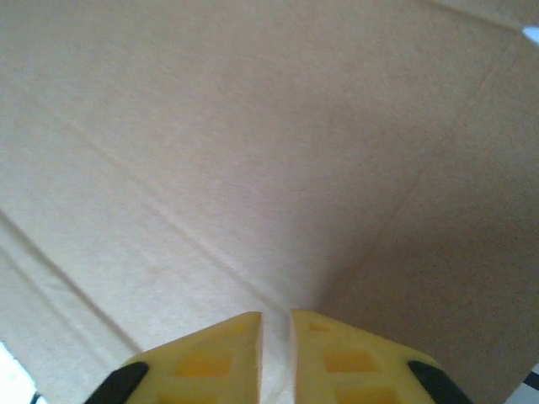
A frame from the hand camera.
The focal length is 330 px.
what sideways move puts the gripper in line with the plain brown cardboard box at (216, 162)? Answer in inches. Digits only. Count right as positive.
-0.9
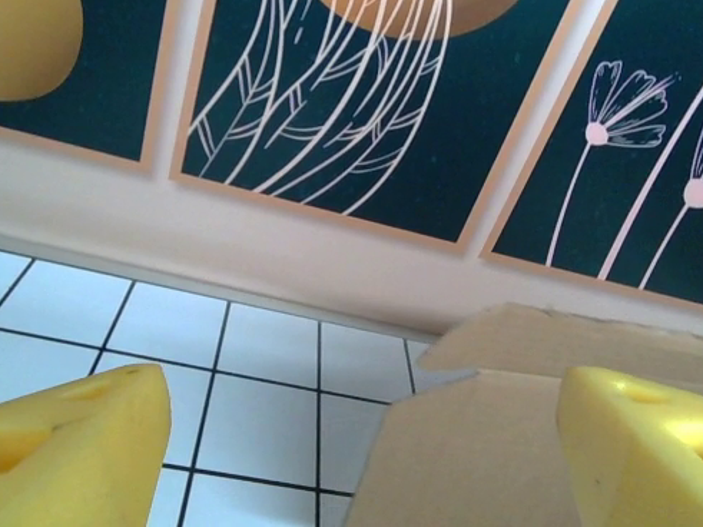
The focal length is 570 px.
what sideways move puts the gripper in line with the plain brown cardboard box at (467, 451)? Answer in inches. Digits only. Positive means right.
+2.3
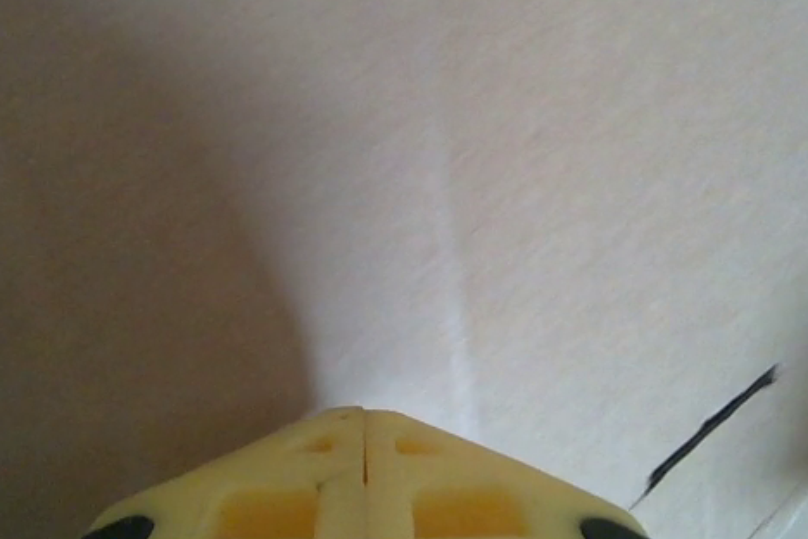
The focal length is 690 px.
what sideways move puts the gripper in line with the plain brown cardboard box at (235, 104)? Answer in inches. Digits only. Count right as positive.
-0.7
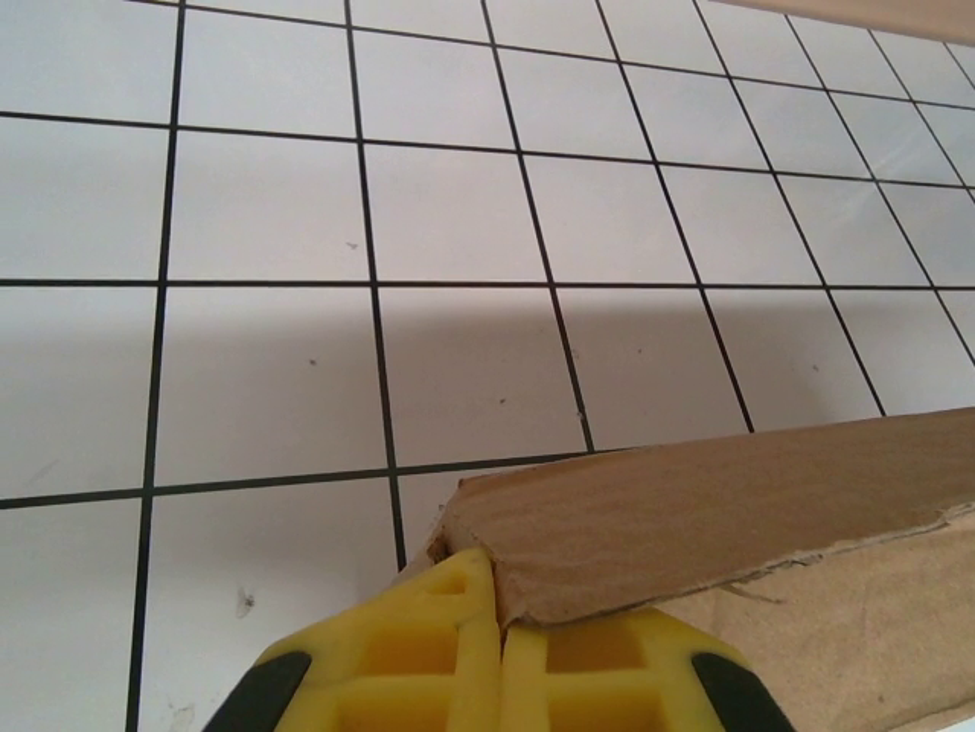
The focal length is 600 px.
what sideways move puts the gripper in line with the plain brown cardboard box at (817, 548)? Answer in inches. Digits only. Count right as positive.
+2.1
